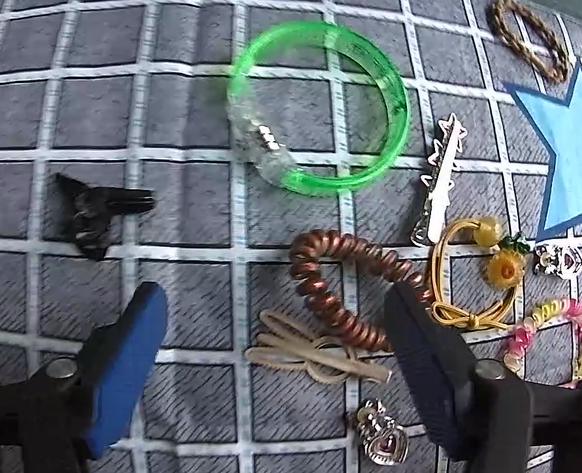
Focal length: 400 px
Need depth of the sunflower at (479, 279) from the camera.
16.9 centimeters
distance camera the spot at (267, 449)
14.6 centimeters
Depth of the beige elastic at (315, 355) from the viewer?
15.1 centimeters
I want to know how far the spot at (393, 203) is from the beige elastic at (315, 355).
7.0 centimeters
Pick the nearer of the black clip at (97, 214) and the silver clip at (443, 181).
the black clip
